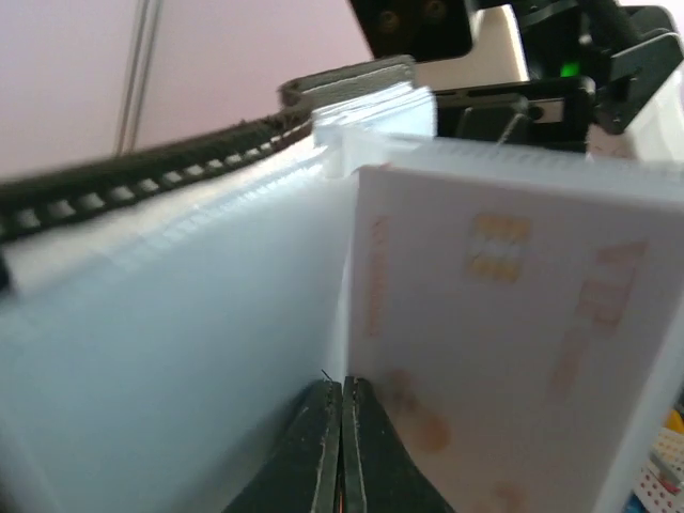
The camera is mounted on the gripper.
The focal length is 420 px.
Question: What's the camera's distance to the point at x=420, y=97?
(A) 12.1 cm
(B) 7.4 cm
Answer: (A) 12.1 cm

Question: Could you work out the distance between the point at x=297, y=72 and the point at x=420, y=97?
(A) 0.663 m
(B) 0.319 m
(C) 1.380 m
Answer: (A) 0.663 m

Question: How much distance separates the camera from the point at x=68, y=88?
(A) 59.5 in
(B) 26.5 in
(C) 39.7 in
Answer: (B) 26.5 in

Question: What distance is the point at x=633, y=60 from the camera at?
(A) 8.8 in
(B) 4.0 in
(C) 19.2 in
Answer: (A) 8.8 in

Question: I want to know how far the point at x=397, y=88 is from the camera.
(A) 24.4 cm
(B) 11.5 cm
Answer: (B) 11.5 cm

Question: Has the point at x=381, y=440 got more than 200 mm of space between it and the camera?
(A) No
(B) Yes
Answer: (A) No

